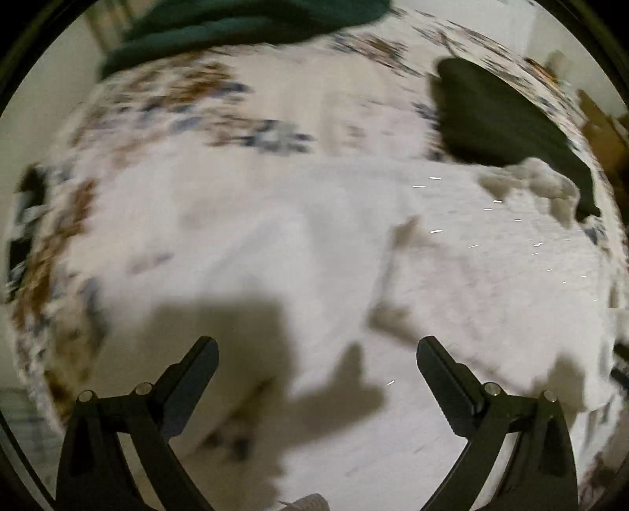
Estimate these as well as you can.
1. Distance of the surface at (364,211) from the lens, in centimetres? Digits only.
20.1
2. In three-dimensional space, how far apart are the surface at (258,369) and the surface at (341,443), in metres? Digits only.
0.084
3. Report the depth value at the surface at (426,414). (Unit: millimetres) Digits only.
148
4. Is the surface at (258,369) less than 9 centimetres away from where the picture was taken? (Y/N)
N
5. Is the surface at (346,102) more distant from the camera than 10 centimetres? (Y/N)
Y
